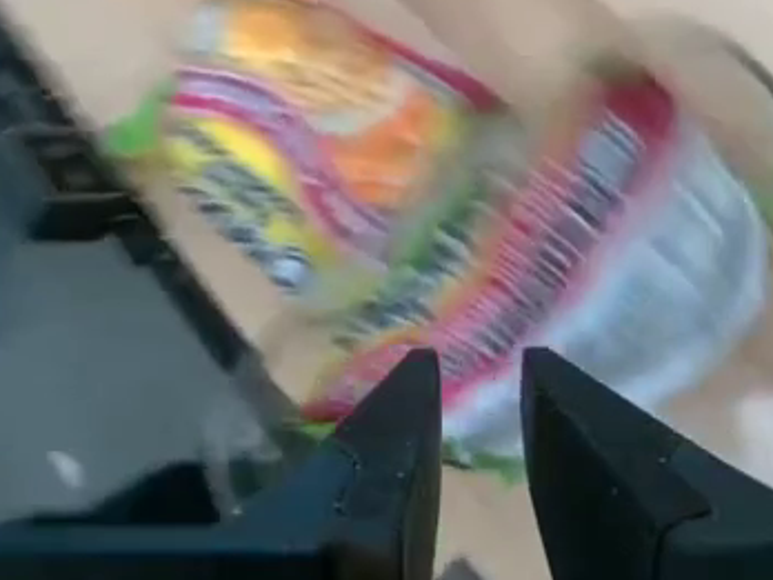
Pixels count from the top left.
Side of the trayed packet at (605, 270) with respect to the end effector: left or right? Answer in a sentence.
Compared with the jaws, the trayed packet at (605, 270) is off to the right.
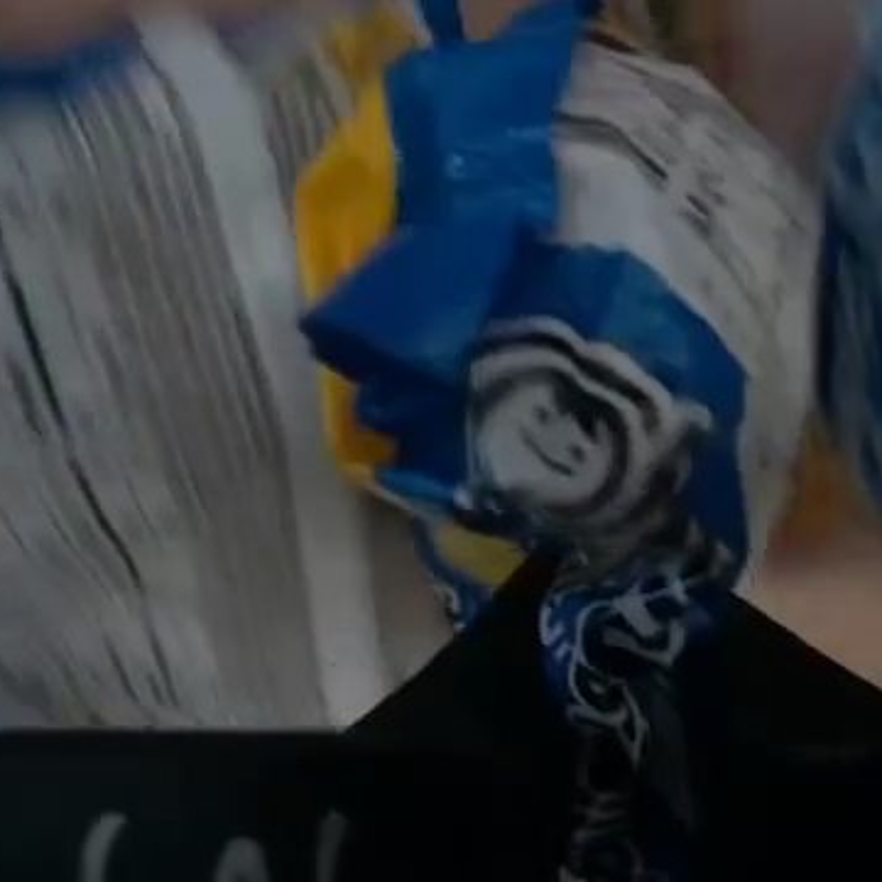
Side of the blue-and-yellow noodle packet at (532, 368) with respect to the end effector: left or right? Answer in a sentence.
Compared with the jaws, the blue-and-yellow noodle packet at (532, 368) is off to the left.
